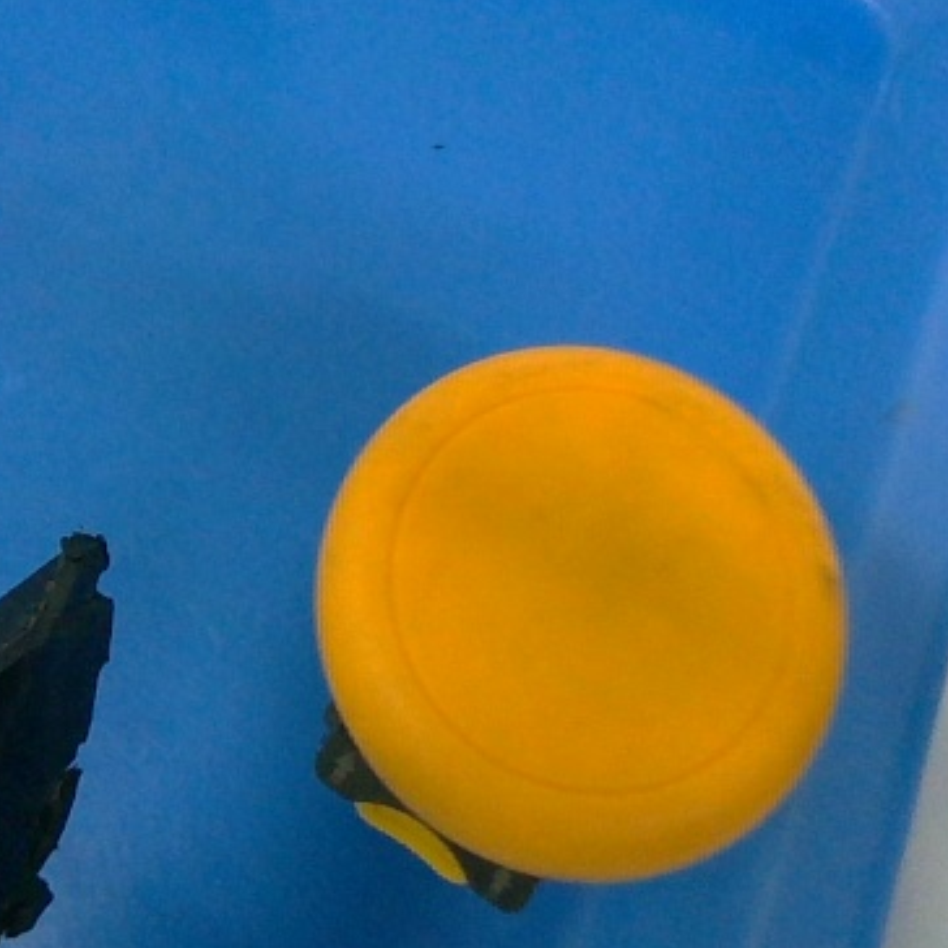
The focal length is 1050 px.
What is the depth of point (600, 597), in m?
0.07
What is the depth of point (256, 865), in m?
0.13
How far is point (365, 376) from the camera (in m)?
0.16
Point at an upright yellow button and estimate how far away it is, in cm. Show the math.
Location: (582, 608)
Edge pixels: (582, 347), (582, 881)
Apparent span = 881 - 347 = 534 px
Real span ≈ 3.8 cm
Depth = focal length × real span / apparent span = 1050 × 3.8 / 534 = 7.5 cm
